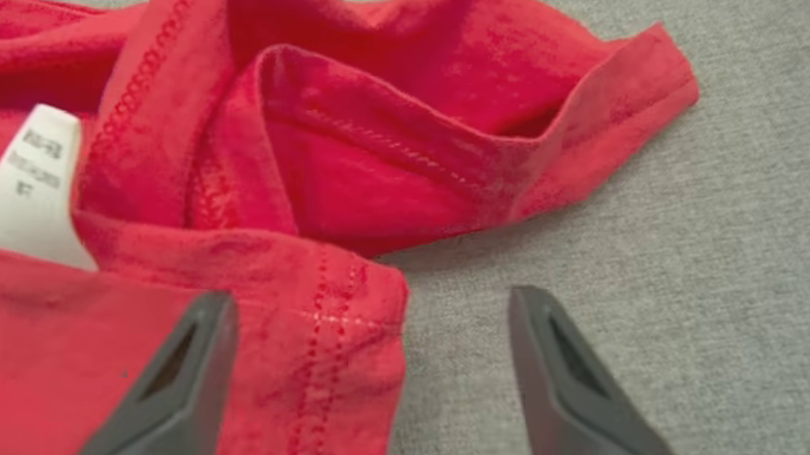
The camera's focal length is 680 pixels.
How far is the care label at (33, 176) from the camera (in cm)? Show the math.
Real span ≈ 2.7 cm
Edge pixels: (27, 118), (42, 259)
Span in the image = √((42 − 27)² + (259 − 118)²) = 142 px
Distance from the camera = focal length × real span / span in the image = 680 × 2.7 / 142 = 12.9 cm
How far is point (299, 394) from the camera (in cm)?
13.0
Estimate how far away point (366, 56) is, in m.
0.16
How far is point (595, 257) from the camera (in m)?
0.17
